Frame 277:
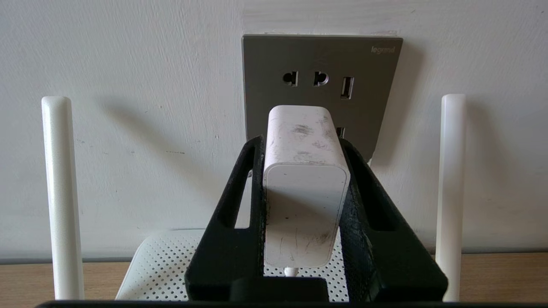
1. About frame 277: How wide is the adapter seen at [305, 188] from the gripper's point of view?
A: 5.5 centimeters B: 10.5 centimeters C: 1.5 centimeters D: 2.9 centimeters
D
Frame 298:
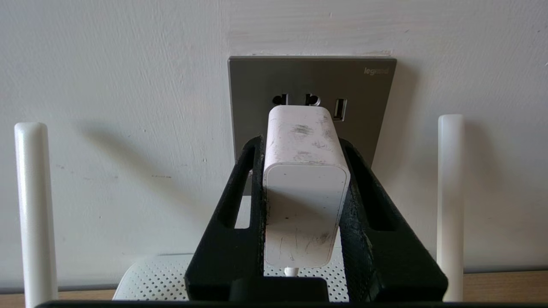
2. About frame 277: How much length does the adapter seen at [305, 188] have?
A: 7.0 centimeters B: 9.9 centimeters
A
